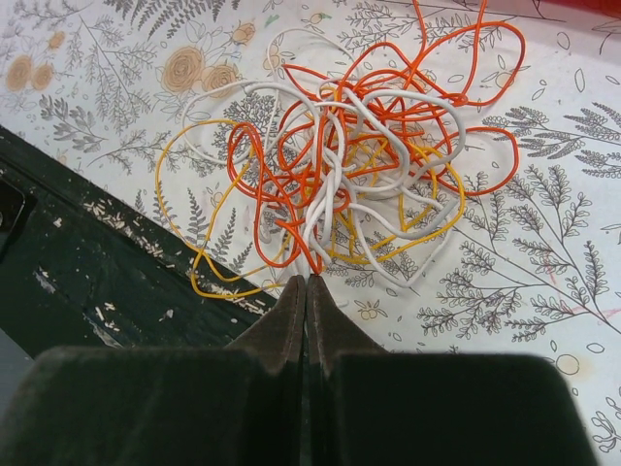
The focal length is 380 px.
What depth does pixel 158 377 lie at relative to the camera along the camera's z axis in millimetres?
32

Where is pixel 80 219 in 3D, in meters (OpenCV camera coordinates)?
(-0.195, -0.015, 0.319)

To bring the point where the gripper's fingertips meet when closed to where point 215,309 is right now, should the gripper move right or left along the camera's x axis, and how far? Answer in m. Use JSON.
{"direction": "left", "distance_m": 0.062}

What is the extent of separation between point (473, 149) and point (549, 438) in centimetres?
20.0

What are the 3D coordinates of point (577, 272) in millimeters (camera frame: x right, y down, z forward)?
(126, 17, 178)

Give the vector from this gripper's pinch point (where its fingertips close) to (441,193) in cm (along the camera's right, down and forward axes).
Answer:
(7.2, -4.3, 5.8)

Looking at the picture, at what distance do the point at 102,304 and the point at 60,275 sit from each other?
0.181ft

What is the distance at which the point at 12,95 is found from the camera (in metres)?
0.38

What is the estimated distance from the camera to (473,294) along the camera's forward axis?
0.632 ft

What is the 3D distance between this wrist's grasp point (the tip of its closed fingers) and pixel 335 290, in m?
0.07

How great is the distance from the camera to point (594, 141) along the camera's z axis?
185 mm

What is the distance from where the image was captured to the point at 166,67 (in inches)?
12.00

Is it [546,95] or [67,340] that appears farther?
[67,340]

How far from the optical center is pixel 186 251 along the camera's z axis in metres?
0.27

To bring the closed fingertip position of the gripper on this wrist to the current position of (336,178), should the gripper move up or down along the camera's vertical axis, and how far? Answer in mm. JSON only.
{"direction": "up", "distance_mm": 45}

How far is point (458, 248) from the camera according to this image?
0.20 metres

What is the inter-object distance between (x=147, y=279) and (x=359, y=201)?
167 mm

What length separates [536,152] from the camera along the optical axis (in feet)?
0.64

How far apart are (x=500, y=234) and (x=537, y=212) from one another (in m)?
0.02

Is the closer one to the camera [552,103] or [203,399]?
[203,399]

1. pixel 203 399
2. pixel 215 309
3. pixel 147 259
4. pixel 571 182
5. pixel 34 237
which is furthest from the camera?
pixel 34 237

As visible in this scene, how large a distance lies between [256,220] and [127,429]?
0.663ft

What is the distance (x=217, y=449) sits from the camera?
2.9 cm

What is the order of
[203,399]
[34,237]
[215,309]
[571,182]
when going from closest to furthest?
[203,399], [571,182], [215,309], [34,237]

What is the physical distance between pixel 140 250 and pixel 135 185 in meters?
0.05

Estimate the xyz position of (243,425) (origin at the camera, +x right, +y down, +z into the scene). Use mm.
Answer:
(-6, 17, 34)
